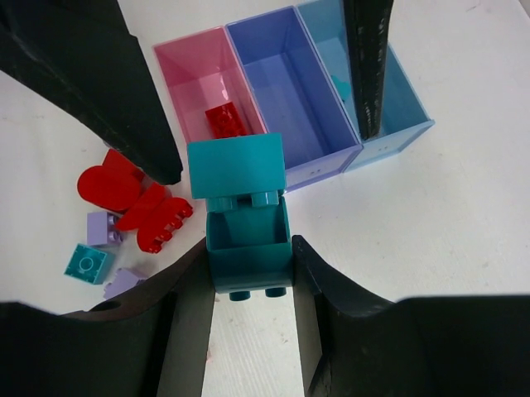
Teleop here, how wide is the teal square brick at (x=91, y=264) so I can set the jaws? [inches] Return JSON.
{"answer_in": 1.4}
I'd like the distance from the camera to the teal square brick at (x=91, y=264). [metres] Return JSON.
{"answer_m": 0.316}
